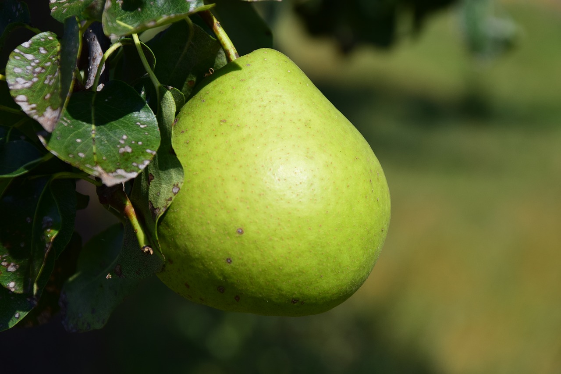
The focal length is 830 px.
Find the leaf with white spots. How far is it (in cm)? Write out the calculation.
Pixel: (106, 133)
Edge pixels: (41, 137), (158, 131)
Size in pixels = √((158 − 41)² + (137 − 131)²) = 117 px
True size ≈ 3.4 cm
Depth = focal length × true size / size in pixels = 830 × 3.4 / 117 = 24.1 cm
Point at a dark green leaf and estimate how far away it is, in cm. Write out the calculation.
Pixel: (160, 170)
Edge pixels: (152, 237), (171, 92)
Size in pixels = √((171 − 152)² + (237 − 92)²) = 146 px
True size ≈ 4.6 cm
Depth = focal length × true size / size in pixels = 830 × 4.6 / 146 = 26.2 cm
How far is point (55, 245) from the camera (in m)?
0.263
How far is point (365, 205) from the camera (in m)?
0.276
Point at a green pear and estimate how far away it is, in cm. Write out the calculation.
Pixel: (270, 195)
Edge pixels: (254, 51), (284, 314)
Size in pixels = √((284 − 254)² + (314 − 51)²) = 265 px
True size ≈ 8.6 cm
Depth = focal length × true size / size in pixels = 830 × 8.6 / 265 = 26.9 cm
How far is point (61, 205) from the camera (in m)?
0.265
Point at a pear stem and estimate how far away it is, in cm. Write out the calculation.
Pixel: (220, 35)
Edge pixels: (204, 10), (236, 58)
Size in pixels = √((236 − 204)² + (58 − 10)²) = 58 px
True size ≈ 2.0 cm
Depth = focal length × true size / size in pixels = 830 × 2.0 / 58 = 28.6 cm
